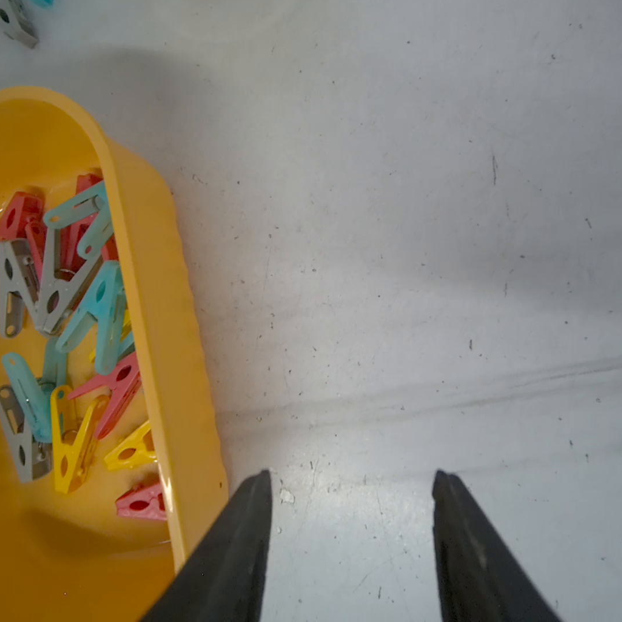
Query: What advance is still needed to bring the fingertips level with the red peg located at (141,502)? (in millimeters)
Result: Roughly 79 mm ahead of the tips.
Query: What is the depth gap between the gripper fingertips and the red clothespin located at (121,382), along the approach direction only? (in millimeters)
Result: The red clothespin located at (121,382) is 105 mm ahead.
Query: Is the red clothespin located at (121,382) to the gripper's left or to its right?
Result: Should be left.
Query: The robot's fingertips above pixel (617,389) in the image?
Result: No.
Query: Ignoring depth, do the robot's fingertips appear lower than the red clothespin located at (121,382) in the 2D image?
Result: Yes.
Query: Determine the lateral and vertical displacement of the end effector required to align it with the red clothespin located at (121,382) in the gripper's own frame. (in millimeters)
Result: The alignment correction needed for the red clothespin located at (121,382) in the tool frame is 132 mm left and 59 mm down.
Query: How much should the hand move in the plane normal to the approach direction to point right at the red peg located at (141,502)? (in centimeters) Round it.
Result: The sideways and vertical offset from the gripper's axis to the red peg located at (141,502) is 12 cm left and 12 cm down.
